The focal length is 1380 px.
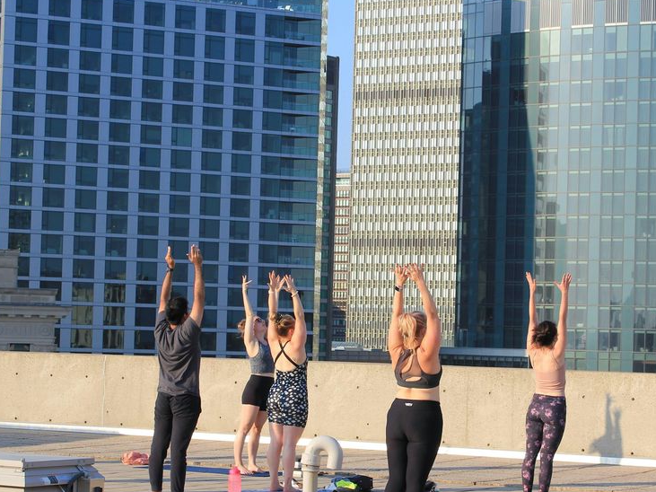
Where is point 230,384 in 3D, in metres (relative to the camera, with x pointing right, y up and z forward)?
(-1.49, -2.12, 21.11)

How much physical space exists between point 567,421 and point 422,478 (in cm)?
904

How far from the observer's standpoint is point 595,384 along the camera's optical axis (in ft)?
59.7

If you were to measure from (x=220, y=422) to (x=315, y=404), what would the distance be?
5.44 ft

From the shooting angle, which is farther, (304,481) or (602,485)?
(602,485)

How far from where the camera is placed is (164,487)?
1455 centimetres

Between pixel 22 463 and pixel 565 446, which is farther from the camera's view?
pixel 565 446

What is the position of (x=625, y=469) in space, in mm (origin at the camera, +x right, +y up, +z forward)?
(3761, -2825, 17327)

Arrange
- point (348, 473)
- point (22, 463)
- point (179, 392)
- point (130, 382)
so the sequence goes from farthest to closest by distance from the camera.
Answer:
point (130, 382), point (348, 473), point (179, 392), point (22, 463)

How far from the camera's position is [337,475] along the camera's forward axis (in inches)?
581

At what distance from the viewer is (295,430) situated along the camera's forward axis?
1342cm

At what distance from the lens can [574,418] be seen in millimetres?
18255

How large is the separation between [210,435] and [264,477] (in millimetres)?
5316

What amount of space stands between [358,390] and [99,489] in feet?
33.9

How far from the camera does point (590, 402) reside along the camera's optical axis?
1820 centimetres

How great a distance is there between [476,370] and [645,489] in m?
4.40

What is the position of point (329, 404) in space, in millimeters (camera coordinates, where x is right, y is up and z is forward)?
(27, -2326, 20232)

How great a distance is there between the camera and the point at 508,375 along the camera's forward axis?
1879 centimetres

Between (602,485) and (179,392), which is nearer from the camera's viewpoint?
(179,392)

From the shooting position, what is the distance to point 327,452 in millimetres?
13904

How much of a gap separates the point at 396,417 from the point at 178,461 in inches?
102

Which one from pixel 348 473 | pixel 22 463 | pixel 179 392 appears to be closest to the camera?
pixel 22 463

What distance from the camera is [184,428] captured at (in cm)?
1178
